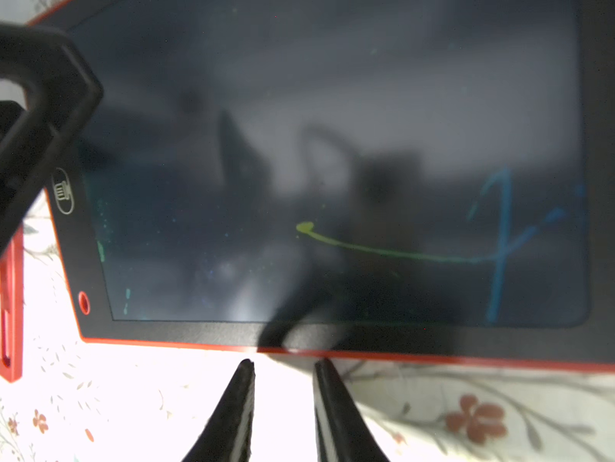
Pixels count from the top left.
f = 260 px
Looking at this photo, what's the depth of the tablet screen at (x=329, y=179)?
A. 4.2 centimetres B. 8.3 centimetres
B
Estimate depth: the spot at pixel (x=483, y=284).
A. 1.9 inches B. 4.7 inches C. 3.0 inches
C
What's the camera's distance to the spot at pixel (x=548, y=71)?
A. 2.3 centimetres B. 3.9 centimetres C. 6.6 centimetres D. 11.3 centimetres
C
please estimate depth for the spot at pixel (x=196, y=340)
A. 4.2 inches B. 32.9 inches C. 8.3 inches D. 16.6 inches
A
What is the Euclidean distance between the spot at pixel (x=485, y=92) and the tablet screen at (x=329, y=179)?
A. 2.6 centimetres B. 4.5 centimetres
B
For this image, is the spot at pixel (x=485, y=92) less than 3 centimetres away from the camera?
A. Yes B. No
B
